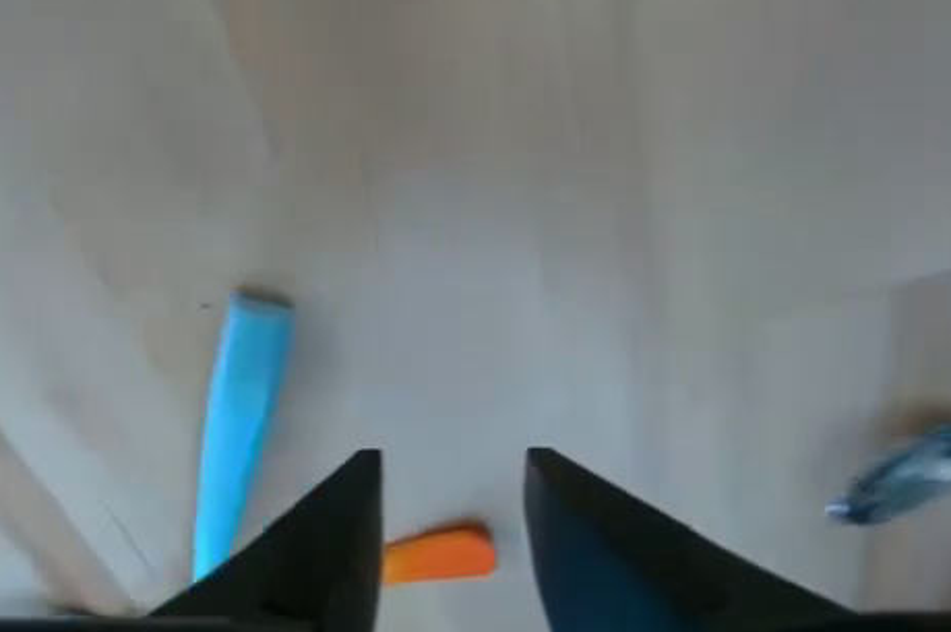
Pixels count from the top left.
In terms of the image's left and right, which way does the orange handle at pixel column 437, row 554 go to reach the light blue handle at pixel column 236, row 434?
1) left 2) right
1

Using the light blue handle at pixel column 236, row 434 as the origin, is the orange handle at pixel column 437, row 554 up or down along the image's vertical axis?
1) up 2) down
2

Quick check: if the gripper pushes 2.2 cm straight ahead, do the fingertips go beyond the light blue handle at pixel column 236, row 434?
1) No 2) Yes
1

